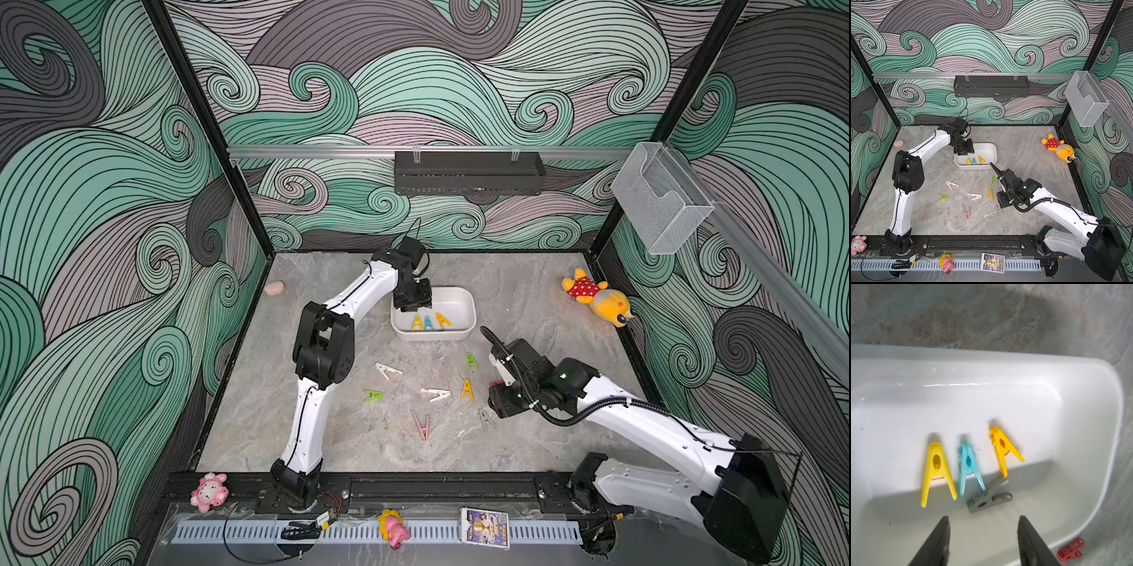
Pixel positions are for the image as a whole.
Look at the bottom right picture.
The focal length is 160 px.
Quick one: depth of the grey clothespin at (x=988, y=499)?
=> approx. 0.193 m
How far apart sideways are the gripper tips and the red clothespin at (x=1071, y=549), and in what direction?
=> right by 0.156 m
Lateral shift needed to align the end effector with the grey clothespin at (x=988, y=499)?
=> right by 0.006 m
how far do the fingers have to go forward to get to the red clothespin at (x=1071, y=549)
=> approx. 0.104 m
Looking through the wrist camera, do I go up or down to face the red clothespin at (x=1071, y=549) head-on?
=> down
